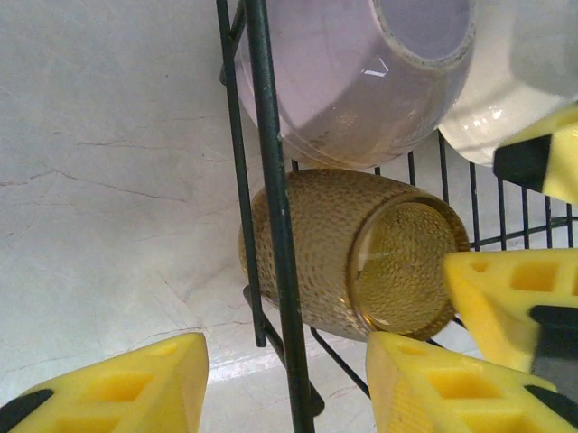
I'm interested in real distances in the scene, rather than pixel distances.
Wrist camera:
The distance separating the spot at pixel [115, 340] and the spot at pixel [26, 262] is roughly 5 cm.
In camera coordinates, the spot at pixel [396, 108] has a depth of 13 cm.
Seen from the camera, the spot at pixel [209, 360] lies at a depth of 19 cm.
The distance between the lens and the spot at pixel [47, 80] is 16 cm.
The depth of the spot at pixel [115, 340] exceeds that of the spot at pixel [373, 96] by 4 cm.
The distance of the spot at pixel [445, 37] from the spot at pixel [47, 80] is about 17 cm.
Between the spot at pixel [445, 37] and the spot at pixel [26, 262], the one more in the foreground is the spot at pixel [445, 37].
